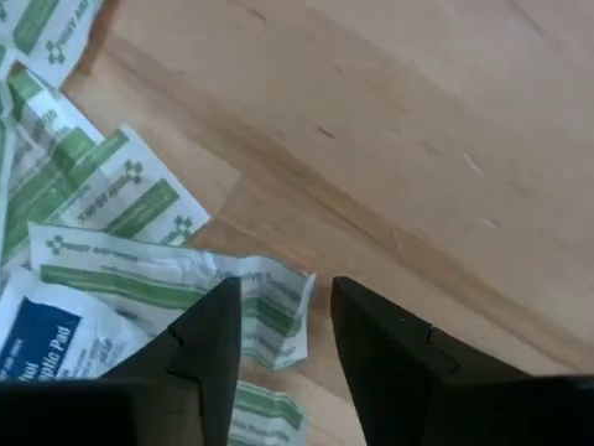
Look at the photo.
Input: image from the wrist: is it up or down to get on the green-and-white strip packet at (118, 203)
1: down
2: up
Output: 2: up
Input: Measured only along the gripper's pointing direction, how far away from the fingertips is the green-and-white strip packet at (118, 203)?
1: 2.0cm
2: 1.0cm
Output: 2: 1.0cm
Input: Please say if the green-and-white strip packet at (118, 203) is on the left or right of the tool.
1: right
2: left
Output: 2: left
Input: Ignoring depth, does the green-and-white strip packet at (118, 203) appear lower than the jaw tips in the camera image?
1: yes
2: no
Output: 2: no
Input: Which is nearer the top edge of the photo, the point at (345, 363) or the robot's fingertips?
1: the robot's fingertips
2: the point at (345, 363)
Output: 1: the robot's fingertips
